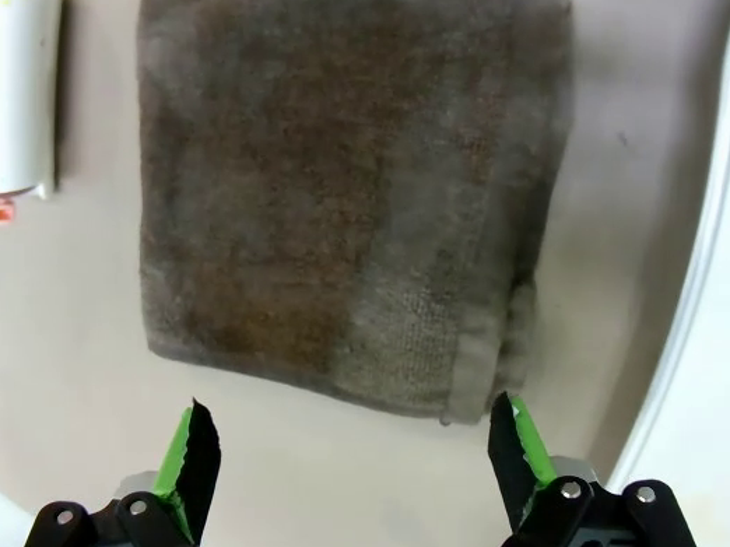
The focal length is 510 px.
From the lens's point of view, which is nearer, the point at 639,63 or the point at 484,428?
the point at 639,63

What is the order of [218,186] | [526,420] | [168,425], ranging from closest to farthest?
[526,420] → [218,186] → [168,425]

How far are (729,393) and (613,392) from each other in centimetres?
5.2

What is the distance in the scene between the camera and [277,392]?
0.755 ft

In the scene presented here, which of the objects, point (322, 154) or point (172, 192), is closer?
point (322, 154)

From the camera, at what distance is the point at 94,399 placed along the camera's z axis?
276mm

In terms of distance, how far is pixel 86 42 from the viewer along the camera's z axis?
20.2cm

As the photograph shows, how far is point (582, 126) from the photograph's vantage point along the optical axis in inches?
6.29

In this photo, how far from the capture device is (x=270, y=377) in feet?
0.701

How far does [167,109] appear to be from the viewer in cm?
18.9

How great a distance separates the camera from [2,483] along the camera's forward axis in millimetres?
375

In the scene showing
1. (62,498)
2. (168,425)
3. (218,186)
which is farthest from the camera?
(62,498)

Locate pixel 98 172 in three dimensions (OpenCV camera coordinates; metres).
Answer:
(-0.129, -0.049, 0.222)

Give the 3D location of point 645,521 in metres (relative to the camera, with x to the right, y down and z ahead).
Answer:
(0.055, 0.048, 0.080)

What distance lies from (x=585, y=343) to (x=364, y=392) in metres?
0.088

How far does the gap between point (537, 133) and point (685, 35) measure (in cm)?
6.9

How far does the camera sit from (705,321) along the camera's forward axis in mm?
162

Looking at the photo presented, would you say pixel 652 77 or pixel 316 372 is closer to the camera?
pixel 652 77

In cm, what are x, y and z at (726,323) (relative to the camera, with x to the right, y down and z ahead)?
(13.8, 2.0, 16.0)

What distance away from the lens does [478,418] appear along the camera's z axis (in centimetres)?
18.7

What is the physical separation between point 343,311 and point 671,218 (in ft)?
0.417

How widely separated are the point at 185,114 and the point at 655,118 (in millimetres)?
175

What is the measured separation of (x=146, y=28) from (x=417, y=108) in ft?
0.378
